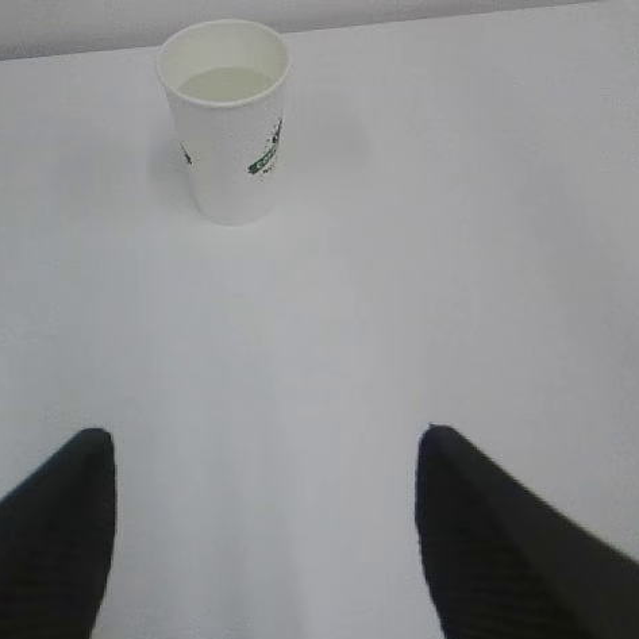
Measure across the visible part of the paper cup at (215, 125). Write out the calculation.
True size ≈ 7.5 cm
Endpoints: (174, 137), (286, 105)
Size in pixels = sqrt((286 - 174)^2 + (137 - 105)^2) = 116 px
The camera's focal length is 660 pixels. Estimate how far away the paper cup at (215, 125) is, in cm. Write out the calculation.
Distance = focal length * true size / size in pixels = 660 * 7.5 / 116 = 42.7 cm
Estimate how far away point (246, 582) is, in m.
0.33
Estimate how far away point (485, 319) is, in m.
0.42
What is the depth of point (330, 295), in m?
0.44
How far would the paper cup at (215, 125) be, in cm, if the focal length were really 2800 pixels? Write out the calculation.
Distance = focal length * true size / size in pixels = 2800 * 7.5 / 116 = 181.0 cm
